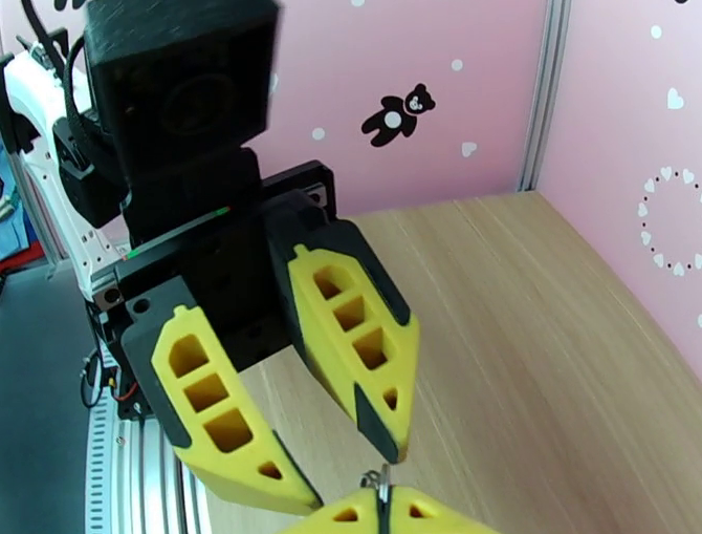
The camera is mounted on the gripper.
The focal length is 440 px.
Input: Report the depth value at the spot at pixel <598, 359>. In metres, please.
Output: The spot at pixel <598, 359> has a depth from the camera of 0.540 metres.
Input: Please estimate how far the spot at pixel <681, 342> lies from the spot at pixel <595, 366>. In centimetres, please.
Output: As the crow flies, the spot at pixel <681, 342> to the spot at pixel <595, 366> is 18.8 centimetres.
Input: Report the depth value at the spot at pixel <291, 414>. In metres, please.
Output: The spot at pixel <291, 414> appears at a camera distance of 0.497 metres.
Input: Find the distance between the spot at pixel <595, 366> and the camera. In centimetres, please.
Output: In this image, the depth of the spot at pixel <595, 366> is roughly 53.2 centimetres.
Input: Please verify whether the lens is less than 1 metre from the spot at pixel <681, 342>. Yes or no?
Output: yes
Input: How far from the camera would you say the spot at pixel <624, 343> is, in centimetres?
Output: The spot at pixel <624, 343> is at a depth of 55.7 centimetres.
